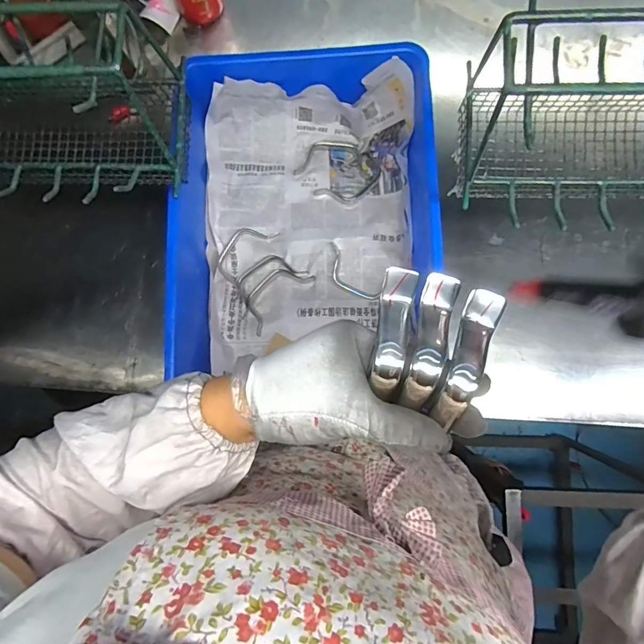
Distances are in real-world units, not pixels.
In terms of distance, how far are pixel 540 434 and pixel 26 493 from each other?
1.242 m

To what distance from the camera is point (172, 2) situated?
0.798 meters

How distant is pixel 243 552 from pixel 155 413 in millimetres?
104

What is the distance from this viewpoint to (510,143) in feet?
1.530

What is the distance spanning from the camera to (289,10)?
804mm

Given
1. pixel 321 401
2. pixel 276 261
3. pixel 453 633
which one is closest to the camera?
pixel 453 633

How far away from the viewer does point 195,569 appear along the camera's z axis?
0.174 metres

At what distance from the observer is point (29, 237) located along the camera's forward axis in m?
0.781

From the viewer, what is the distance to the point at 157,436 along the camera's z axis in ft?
0.821

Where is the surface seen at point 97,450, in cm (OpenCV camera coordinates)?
(-14.2, 8.1, 26.7)

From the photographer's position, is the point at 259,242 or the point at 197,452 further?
the point at 259,242

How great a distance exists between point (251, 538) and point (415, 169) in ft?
1.827

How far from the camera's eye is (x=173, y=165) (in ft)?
1.400

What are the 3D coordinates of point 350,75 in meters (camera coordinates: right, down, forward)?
(0.040, -0.355, 0.607)

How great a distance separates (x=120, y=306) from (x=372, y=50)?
1.917 feet

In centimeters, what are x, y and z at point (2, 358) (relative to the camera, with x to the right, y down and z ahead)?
(-56.6, 6.4, 74.6)

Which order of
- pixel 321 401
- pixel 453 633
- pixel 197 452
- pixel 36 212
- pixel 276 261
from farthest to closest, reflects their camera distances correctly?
pixel 36 212 → pixel 276 261 → pixel 197 452 → pixel 321 401 → pixel 453 633

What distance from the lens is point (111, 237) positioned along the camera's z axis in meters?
0.770

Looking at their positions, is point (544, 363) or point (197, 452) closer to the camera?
point (197, 452)

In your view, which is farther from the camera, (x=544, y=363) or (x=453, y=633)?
(x=544, y=363)

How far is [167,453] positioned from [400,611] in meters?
0.153

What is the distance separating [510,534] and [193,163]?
2.583 ft

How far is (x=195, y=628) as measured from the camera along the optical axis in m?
0.154
